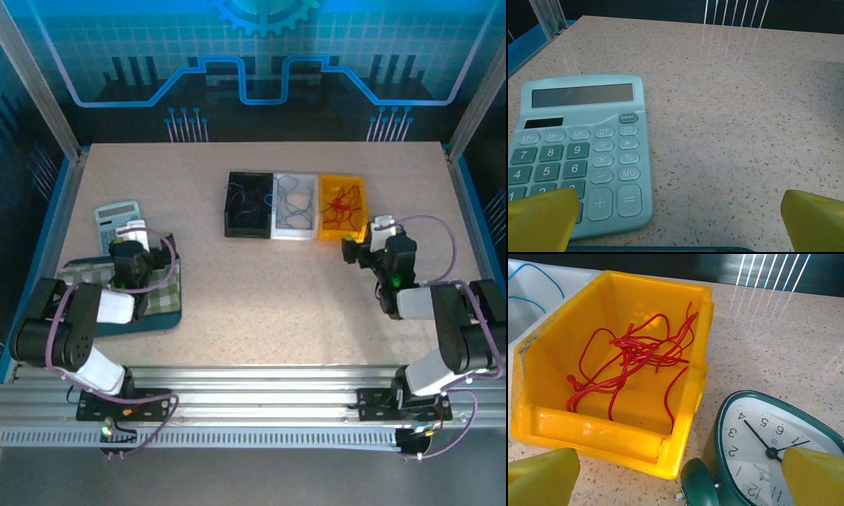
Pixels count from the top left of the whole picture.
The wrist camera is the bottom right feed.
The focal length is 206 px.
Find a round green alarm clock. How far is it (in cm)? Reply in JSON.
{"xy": [765, 443], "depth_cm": 13.5}
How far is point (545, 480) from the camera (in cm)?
7.3
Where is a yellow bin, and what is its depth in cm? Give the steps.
Position in the image: (587, 430)
Edges: (521, 341), (704, 387)
Span in pixels = √((704 - 521)² + (387 - 341)²) = 189 px
Real span ≈ 12.4 cm
Depth = focal length × real span / span in pixels = 206 × 12.4 / 189 = 13.5 cm
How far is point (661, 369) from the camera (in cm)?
23.6
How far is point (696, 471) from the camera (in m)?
0.124
